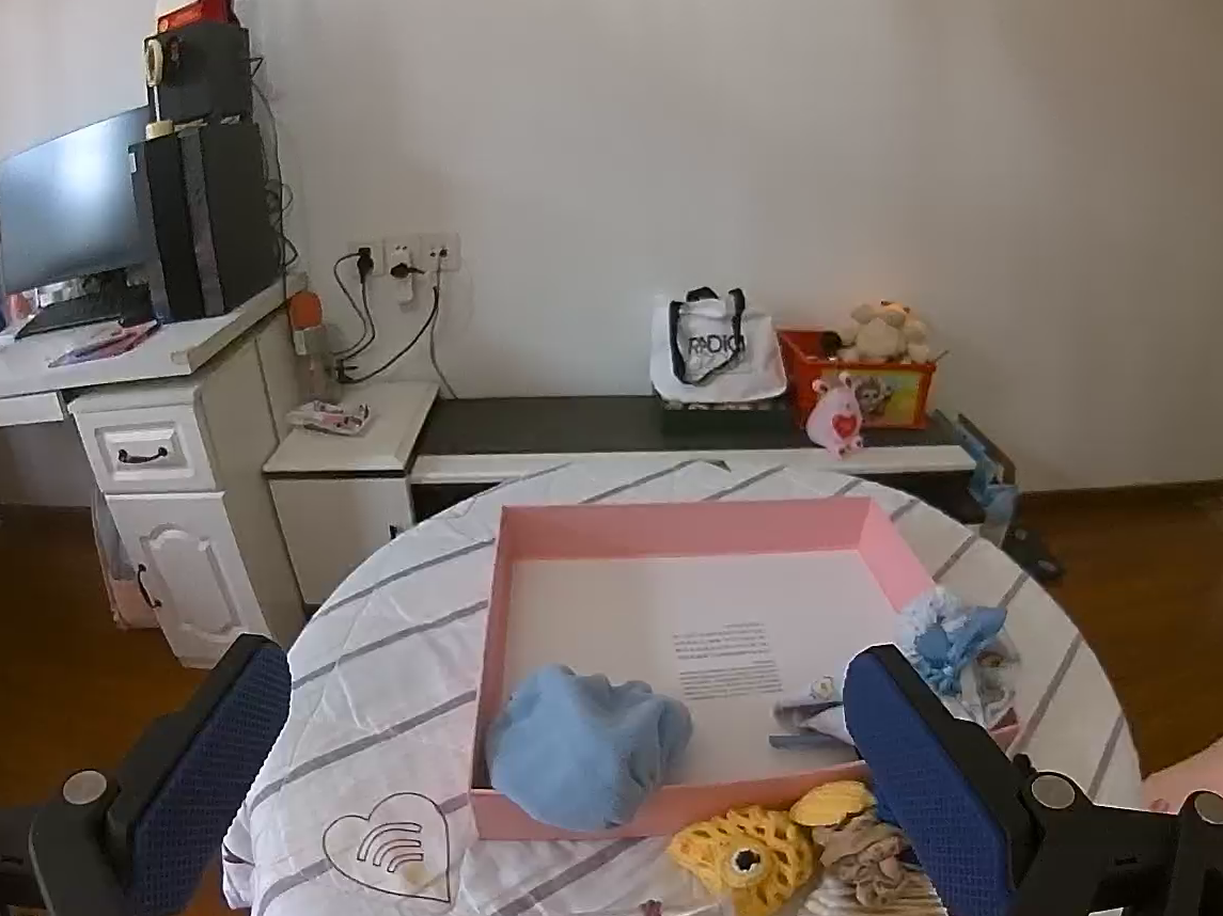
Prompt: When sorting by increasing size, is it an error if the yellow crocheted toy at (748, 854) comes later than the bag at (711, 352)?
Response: yes

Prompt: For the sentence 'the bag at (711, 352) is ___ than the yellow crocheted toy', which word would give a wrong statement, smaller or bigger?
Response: smaller

